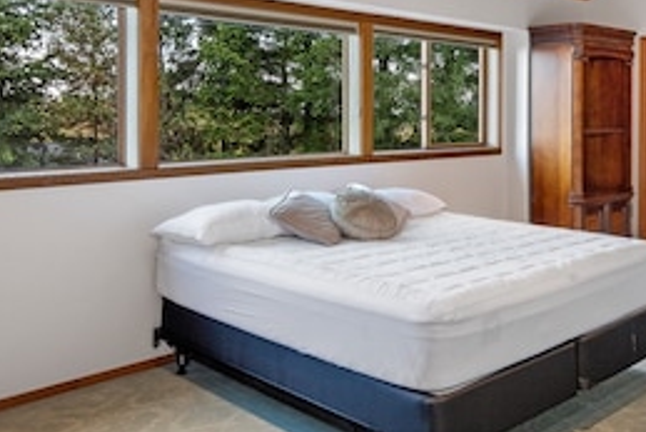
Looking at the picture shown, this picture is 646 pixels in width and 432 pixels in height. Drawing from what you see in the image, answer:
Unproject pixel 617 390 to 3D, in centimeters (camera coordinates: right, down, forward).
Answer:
(144, 85, 367)

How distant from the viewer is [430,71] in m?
5.92

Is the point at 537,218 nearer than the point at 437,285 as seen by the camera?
No

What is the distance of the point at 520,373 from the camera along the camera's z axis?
3.01 m

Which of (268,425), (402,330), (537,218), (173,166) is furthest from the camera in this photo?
(537,218)

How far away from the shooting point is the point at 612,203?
604 cm

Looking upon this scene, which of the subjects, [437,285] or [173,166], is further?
[173,166]

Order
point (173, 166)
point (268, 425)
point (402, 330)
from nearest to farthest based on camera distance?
point (402, 330), point (268, 425), point (173, 166)

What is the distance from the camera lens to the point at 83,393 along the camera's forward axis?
13.5 feet

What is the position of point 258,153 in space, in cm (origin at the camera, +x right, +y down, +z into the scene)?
(-39, -41, 500)

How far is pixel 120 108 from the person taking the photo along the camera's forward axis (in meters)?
4.37

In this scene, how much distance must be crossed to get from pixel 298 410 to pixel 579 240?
63.6 inches

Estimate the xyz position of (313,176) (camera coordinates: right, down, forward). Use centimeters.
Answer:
(-4, -27, 504)

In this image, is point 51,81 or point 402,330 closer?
point 402,330

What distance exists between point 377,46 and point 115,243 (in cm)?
238

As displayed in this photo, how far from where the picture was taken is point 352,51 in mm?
5315

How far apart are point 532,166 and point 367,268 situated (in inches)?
129

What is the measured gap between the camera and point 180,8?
4.38 metres

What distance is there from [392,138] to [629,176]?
7.24 feet

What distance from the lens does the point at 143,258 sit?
14.2 feet

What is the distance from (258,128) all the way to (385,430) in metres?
2.54

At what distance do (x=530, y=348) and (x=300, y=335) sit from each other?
3.12 ft

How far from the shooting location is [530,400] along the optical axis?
10.0 feet
